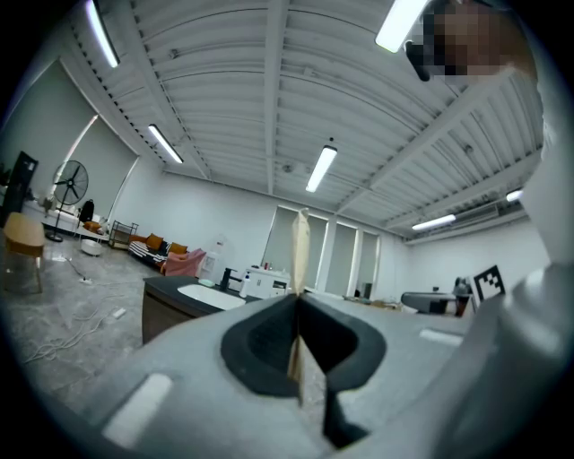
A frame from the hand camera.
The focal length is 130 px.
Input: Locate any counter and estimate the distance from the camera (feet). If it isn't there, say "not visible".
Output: (175, 296), 1.7 ft
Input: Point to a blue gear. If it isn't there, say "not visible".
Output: not visible
